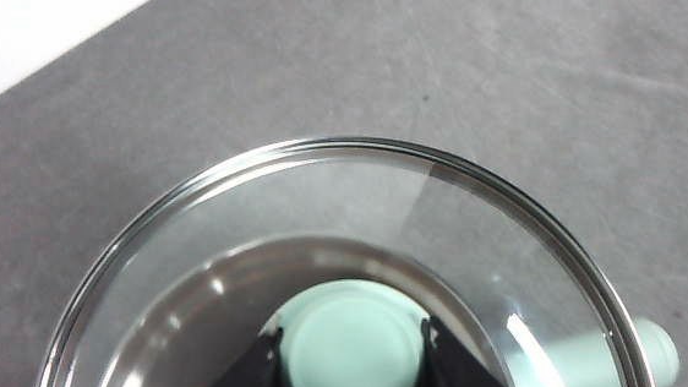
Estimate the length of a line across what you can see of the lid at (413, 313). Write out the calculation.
Actual size ≈ 15.5 cm
Endpoints: (63, 318), (625, 311)
Size in pixels = sqrt((625 - 63)^2 + (318 - 311)^2) = 562 px
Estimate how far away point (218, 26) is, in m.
0.531
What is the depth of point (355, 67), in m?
0.505
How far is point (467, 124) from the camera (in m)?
0.471
